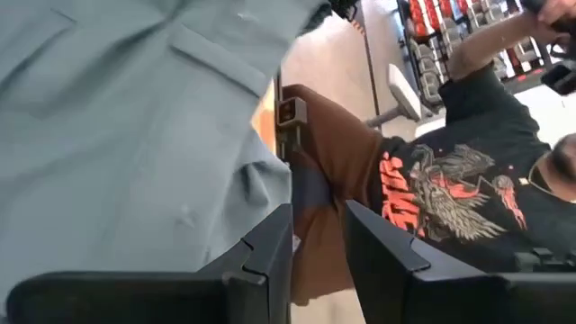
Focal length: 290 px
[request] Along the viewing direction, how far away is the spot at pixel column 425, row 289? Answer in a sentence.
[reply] From the lens, the spot at pixel column 425, row 289 is about 5.5 centimeters away.
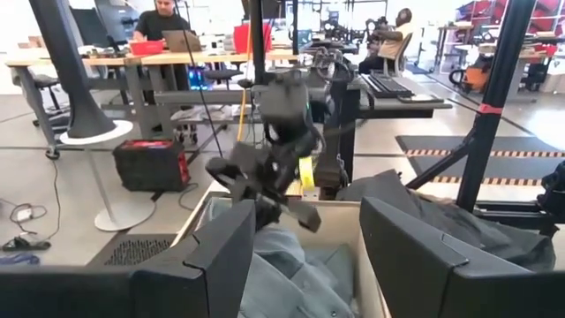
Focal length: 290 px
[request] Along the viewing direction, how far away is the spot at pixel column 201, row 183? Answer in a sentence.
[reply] From the lens, the spot at pixel column 201, row 183 is about 241.3 centimeters away.
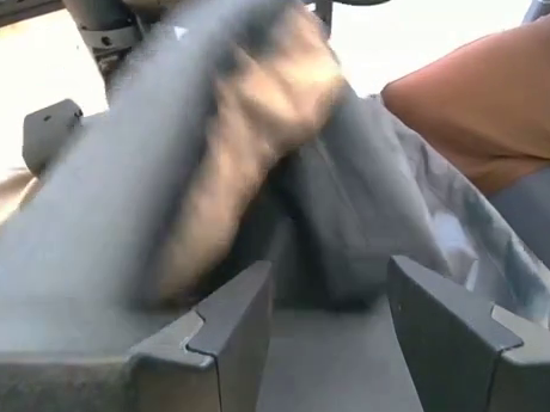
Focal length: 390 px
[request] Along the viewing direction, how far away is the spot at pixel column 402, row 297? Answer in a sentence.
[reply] From the lens, the spot at pixel column 402, row 297 is about 9.3 centimeters away.
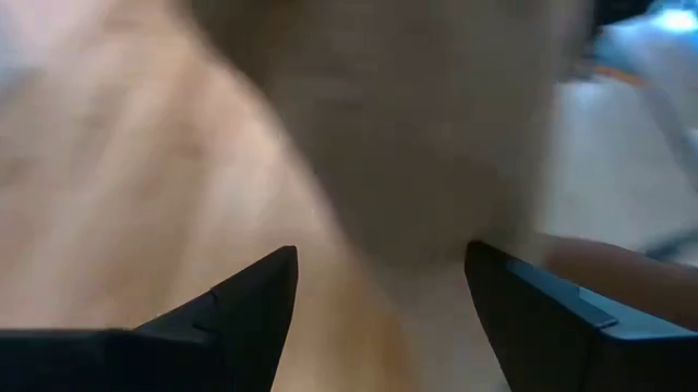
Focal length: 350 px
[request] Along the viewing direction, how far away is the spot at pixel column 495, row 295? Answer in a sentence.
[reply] From the lens, the spot at pixel column 495, row 295 is about 8.9 centimeters away.
